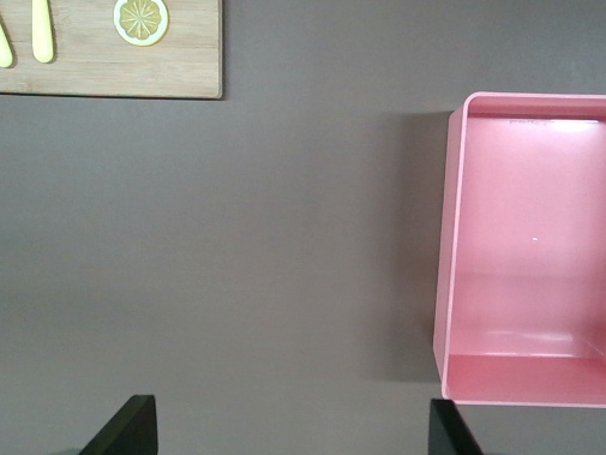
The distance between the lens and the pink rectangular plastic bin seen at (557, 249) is 54 centimeters.
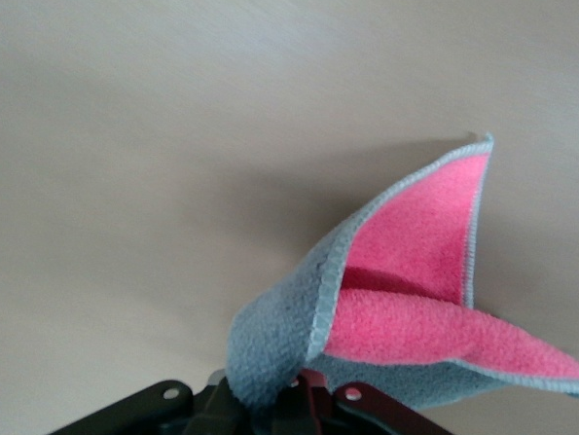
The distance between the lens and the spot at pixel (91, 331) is 24 centimeters.
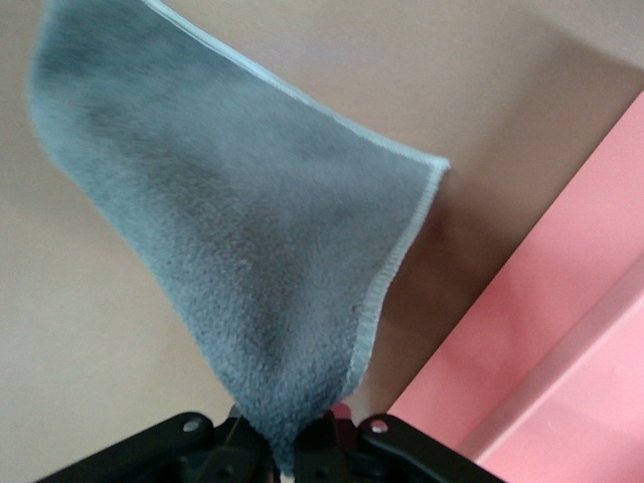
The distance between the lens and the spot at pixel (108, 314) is 28 centimeters.
